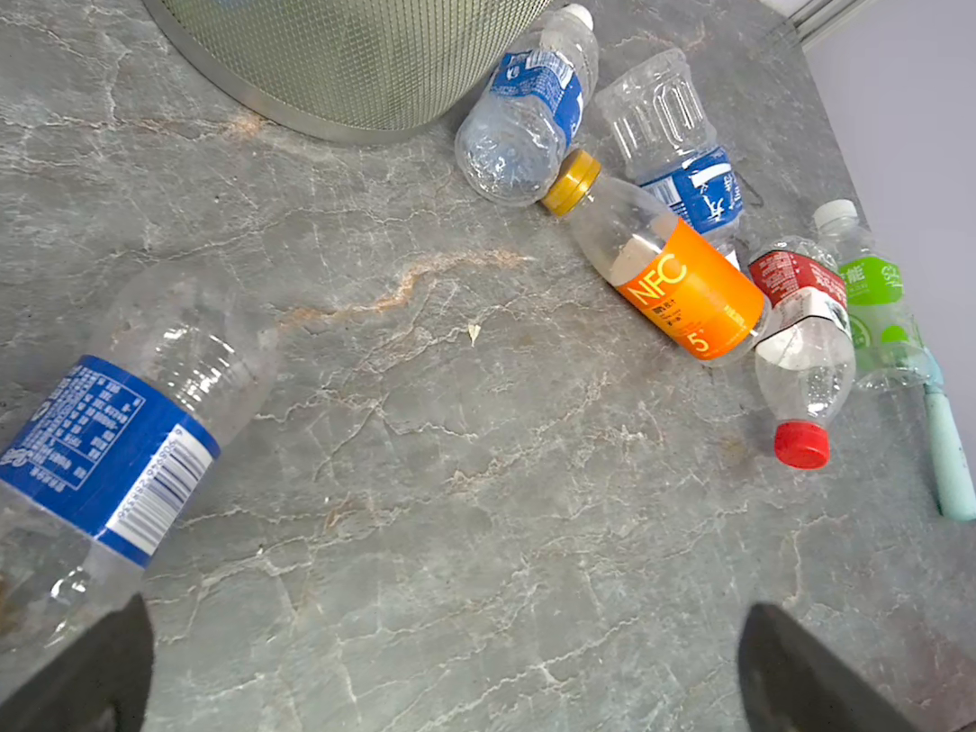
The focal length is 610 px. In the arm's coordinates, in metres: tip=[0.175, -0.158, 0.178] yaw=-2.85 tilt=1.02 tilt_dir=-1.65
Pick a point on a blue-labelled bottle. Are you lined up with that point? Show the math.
Blue-labelled bottle: at (49, 540)
Going straight down, the gripper lands at: (186, 633)
Offset right in the picture ≈ -0.051 m
Offset up in the picture ≈ 0.024 m
Picture right, in the arm's axes = (cos(yaw), sin(yaw)) = (cos(-2.85), sin(-2.85)) = (-0.958, -0.287)
Picture up, in the arm's axes = (-sin(yaw), cos(yaw)) = (0.287, -0.958)
Move = offset right * picture right + offset up * picture up = -0.051 * (-0.958, -0.287) + 0.024 * (0.287, -0.958) = (0.056, -0.008) m
Goal = tip + move = (0.175, -0.158) + (0.056, -0.008) = (0.231, -0.166) m
Distance to move = sqrt(0.056^2 + (-0.008)^2) = 0.057 m
Lined up (within 0.02 m)? 0.057 >= 0.02, so no
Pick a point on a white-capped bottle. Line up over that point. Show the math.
White-capped bottle: at (522, 123)
Going straight down, the gripper lands at: (186, 633)
Offset right in the picture ≈ 0.130 m
Offset up in the picture ≈ 0.236 m
Picture right, in the arm's axes = (cos(yaw), sin(yaw)) = (cos(-2.85), sin(-2.85)) = (-0.958, -0.287)
Picture up, in the arm's axes = (-sin(yaw), cos(yaw)) = (0.287, -0.958)
Move = offset right * picture right + offset up * picture up = 0.130 * (-0.958, -0.287) + 0.236 * (0.287, -0.958) = (-0.057, -0.263) m
Goal = tip + move = (0.175, -0.158) + (-0.057, -0.263) = (0.118, -0.421) m
Distance to move = sqrt((-0.057)^2 + (-0.263)^2) = 0.269 m
Lined up already (within 0.02 m)? 0.269 >= 0.02, so no
